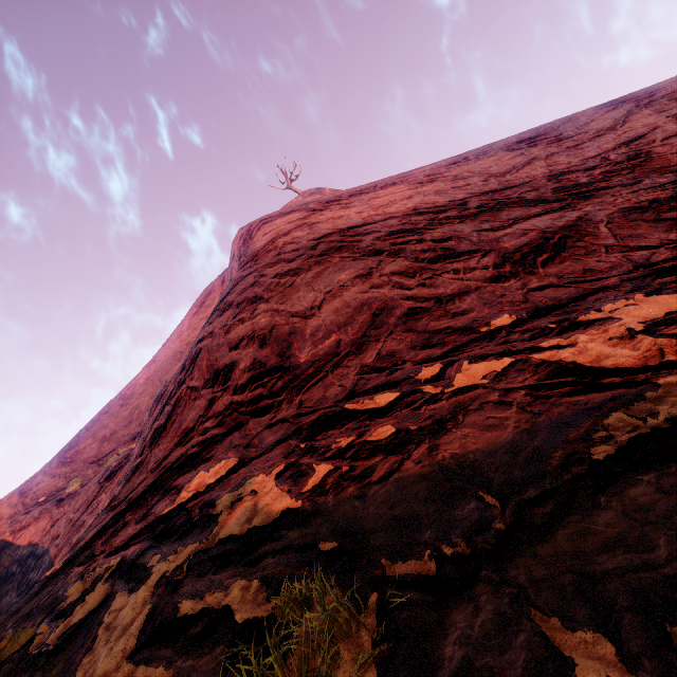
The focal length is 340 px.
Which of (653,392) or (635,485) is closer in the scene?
(635,485)

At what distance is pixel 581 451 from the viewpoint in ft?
4.42

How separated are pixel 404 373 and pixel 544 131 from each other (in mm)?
11238

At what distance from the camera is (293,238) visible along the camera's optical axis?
7590mm

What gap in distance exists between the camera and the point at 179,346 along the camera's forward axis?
16.3 m

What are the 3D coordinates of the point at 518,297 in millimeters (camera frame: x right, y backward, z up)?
(1836, -3445, 415)

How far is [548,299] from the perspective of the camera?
3.21 metres

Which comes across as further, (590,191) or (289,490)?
(590,191)

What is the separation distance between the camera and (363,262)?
5227 millimetres

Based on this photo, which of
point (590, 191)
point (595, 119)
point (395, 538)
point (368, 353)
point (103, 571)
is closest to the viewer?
point (395, 538)

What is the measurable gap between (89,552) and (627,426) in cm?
420

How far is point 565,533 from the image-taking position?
3.59 ft

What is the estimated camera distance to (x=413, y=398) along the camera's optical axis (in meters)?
2.46

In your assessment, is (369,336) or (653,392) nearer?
(653,392)

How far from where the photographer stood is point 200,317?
16.3m

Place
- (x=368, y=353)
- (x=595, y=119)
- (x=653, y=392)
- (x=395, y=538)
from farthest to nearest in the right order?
(x=595, y=119), (x=368, y=353), (x=653, y=392), (x=395, y=538)

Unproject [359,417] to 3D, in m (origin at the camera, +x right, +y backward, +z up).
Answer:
(0.16, -2.56, -0.60)

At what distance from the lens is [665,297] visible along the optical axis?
2.38 m

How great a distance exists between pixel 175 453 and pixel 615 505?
433 cm

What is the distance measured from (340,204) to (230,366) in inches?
243

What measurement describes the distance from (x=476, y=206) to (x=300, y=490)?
20.1 feet

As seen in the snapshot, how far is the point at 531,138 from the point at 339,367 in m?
10.6

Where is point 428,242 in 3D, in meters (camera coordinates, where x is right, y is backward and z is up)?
(1.38, -5.17, 1.46)
